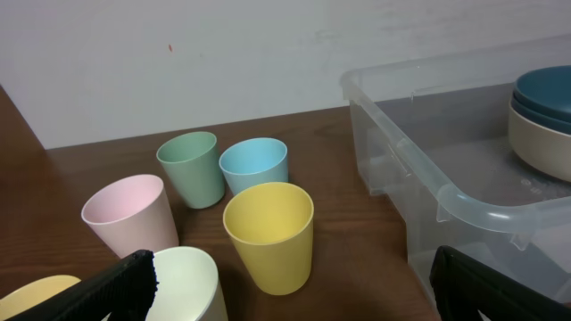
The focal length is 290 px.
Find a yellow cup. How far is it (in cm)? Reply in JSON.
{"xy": [268, 213], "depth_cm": 28.4}
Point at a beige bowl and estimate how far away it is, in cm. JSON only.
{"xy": [540, 144], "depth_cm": 30.6}
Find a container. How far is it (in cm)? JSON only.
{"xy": [480, 204], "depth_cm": 14.8}
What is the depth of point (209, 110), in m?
0.59
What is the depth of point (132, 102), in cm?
58.1
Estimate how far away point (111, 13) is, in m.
0.49
